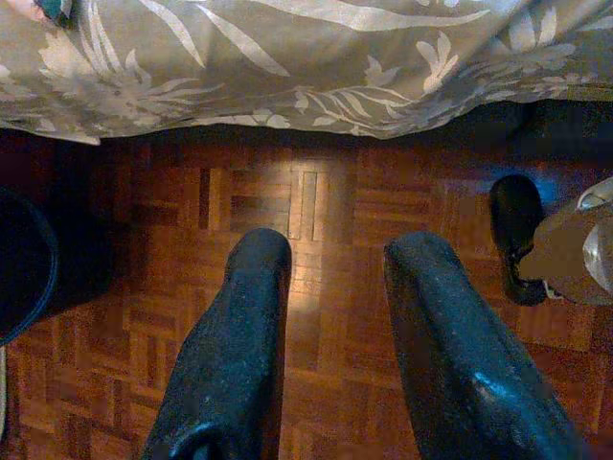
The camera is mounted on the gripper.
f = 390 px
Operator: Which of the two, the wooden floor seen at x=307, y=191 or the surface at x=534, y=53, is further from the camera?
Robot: the wooden floor seen at x=307, y=191
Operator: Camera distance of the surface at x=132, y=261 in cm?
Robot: 86.2 centimetres
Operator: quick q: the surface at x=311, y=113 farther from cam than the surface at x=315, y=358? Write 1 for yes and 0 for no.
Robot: 0
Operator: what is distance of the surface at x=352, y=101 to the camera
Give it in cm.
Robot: 33.3 centimetres
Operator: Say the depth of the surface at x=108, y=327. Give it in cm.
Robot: 89.1 centimetres
